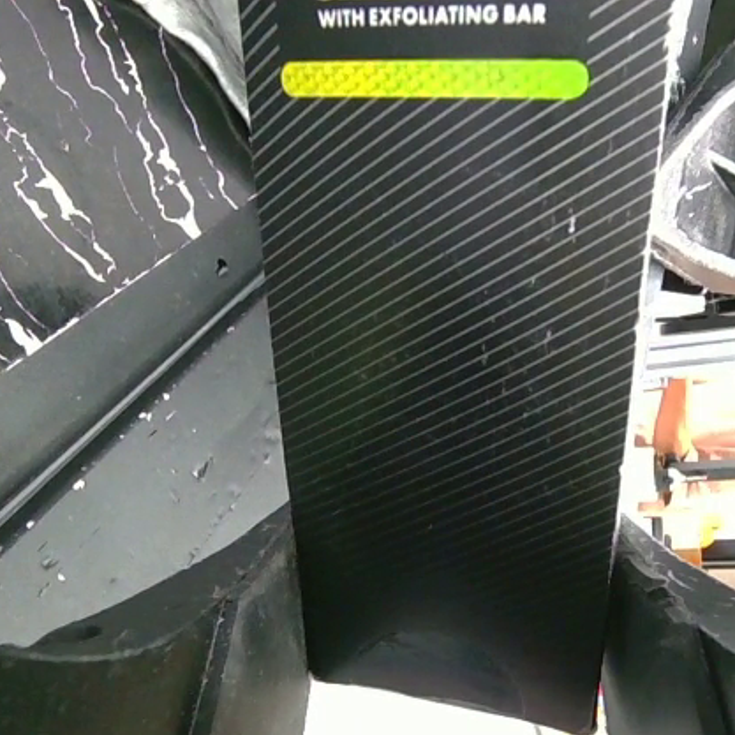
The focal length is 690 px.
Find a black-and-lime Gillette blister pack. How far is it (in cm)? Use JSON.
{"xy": [457, 155], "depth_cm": 9.0}
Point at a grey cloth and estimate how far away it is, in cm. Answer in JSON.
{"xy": [194, 29], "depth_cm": 31.4}
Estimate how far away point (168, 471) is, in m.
0.28
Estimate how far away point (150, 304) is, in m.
0.29
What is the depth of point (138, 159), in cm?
28.5
